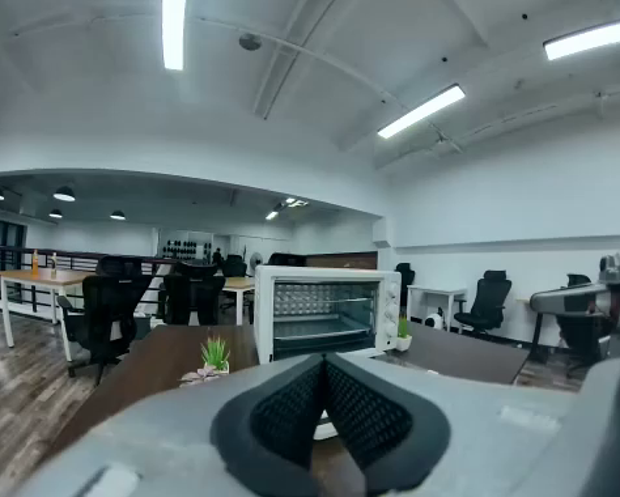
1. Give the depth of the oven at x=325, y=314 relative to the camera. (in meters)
~0.741m
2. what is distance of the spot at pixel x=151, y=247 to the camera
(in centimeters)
~352.8cm
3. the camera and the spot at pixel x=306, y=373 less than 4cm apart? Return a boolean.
false
